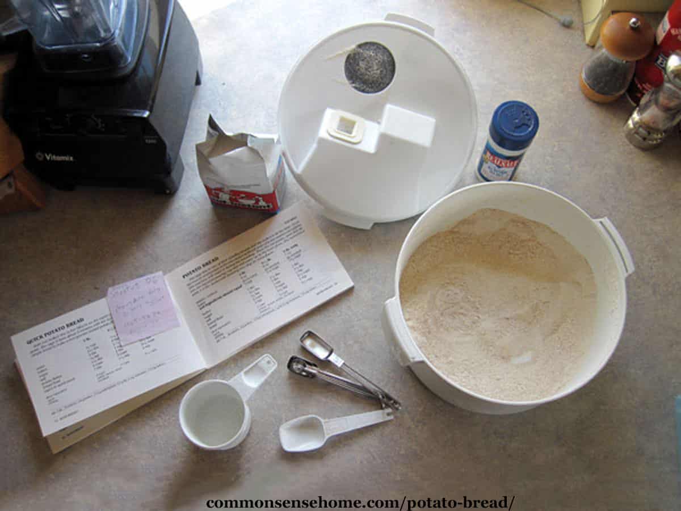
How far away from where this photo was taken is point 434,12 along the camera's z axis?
1.08 meters

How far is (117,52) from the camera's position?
74 centimetres

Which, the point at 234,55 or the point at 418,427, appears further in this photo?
the point at 234,55

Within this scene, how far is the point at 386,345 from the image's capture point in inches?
31.9

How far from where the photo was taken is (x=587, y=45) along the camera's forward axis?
41.2 inches

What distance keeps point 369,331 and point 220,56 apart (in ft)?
2.15

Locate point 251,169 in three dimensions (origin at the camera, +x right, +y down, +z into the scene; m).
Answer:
(-0.14, -0.13, 0.77)

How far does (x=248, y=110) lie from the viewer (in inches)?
39.2

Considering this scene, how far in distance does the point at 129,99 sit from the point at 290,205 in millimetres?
314

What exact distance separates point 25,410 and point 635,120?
1178 millimetres

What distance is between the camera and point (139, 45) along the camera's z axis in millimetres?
766

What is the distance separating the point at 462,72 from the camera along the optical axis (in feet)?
2.51

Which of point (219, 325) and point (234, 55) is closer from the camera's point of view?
point (219, 325)

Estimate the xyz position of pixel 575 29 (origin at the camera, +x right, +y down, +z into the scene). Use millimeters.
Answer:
(502, -482, 1062)

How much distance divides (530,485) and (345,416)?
291 mm

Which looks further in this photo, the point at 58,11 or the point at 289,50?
the point at 289,50

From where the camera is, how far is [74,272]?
0.87 meters

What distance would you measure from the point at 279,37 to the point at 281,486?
0.87 meters

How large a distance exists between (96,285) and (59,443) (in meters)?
0.26

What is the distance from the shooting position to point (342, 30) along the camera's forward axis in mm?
752

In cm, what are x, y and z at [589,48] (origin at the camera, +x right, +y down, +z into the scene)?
(53, -44, 104)
